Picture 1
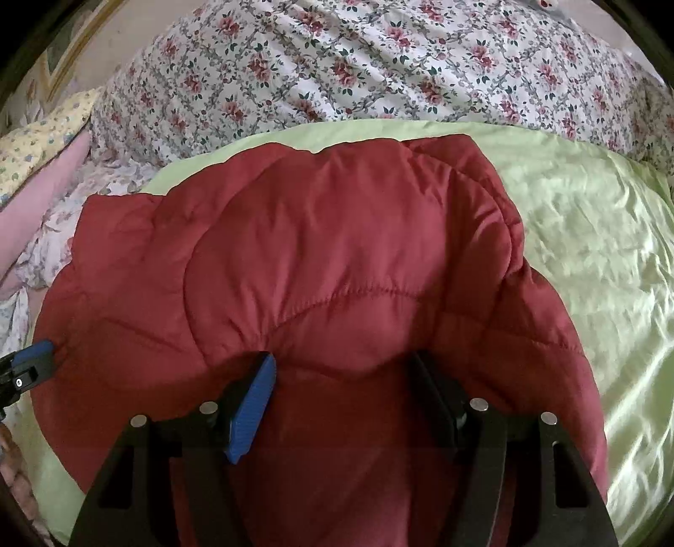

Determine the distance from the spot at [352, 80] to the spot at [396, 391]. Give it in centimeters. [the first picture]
43.6 cm.
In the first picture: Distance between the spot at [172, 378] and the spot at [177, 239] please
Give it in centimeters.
8.9 cm.
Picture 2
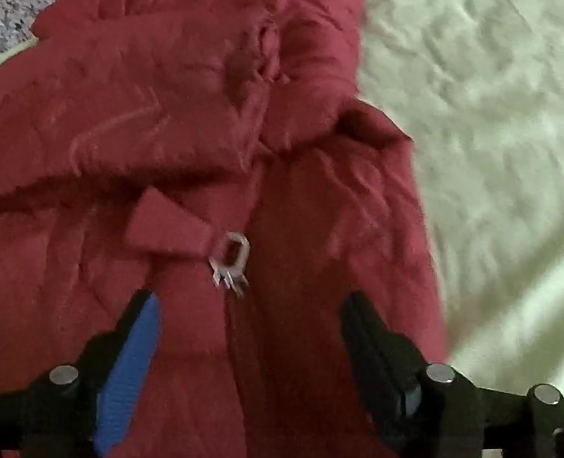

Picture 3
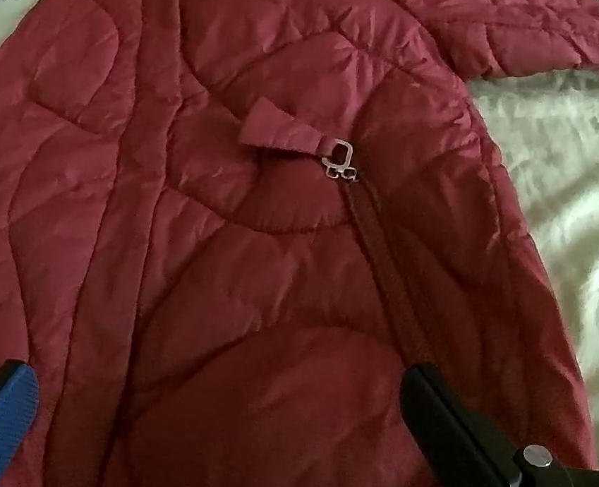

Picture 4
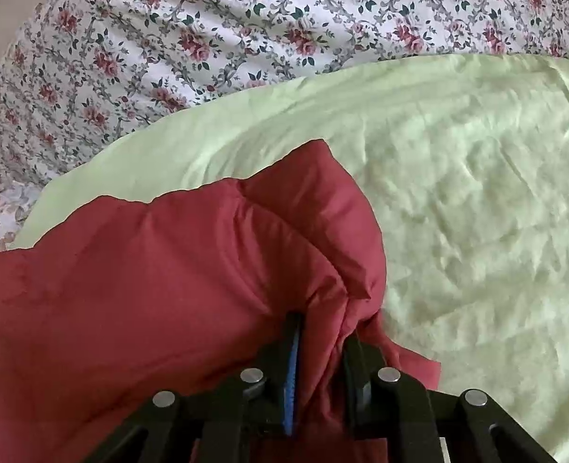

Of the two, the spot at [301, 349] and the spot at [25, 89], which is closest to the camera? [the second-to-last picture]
The spot at [301, 349].
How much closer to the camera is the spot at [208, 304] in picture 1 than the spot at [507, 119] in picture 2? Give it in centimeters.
8.3 cm.
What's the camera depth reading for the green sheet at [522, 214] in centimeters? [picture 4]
15.8 cm.
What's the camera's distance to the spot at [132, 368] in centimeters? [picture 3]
22.4 cm.
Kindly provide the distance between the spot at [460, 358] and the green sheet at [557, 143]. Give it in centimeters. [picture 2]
13.7 cm.
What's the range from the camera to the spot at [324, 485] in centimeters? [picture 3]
16.9 cm.
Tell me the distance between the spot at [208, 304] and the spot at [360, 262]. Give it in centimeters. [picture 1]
7.9 cm.
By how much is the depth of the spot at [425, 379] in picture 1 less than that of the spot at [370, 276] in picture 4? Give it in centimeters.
2.3 cm.
